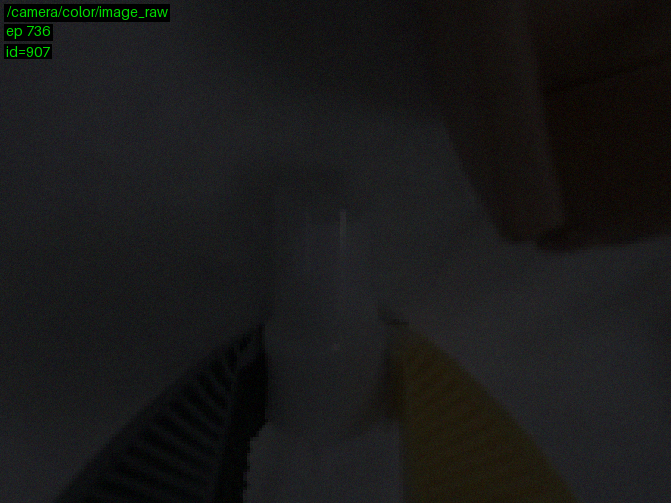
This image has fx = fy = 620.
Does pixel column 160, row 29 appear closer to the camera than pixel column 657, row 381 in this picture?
Yep.
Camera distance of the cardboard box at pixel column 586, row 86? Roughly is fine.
10 cm.
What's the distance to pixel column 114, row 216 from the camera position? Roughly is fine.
12 cm.
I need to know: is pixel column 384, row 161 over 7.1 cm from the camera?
Yep.
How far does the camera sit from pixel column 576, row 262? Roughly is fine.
12 cm.
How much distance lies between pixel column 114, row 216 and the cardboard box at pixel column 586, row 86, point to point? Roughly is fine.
9 cm.
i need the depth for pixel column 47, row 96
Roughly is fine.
11 cm.
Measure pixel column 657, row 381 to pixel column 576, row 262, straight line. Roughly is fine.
3 cm.
